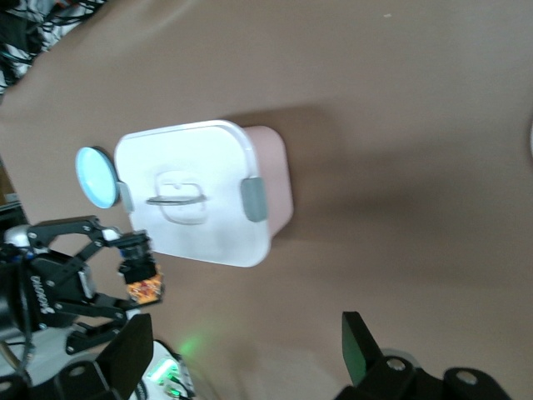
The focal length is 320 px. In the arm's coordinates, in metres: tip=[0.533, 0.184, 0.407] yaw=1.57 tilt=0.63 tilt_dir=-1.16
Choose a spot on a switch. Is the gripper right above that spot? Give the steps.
Switch: pixel (145, 284)
Going straight down, the gripper lands at: (409, 161)
Error right in the image ~ -0.184 m
Error up in the image ~ -0.085 m
Image right, in the arm's axes = (cos(yaw), sin(yaw)) = (cos(1.57), sin(1.57)) = (0.001, 1.000)
Image up, in the arm's axes = (-sin(yaw), cos(yaw)) = (-1.000, 0.001)
Move = error right * image right + error up * image up = -0.184 * (0.001, 1.000) + (-0.085) * (-1.000, 0.001) = (0.085, -0.184) m
Goal = tip + move = (0.533, 0.184) + (0.085, -0.184) = (0.618, 0.000) m
Distance to move = sqrt(0.085**2 + (-0.184)**2) = 0.203 m
Lined up (within 0.02 m)? 0.203 >= 0.02, so no
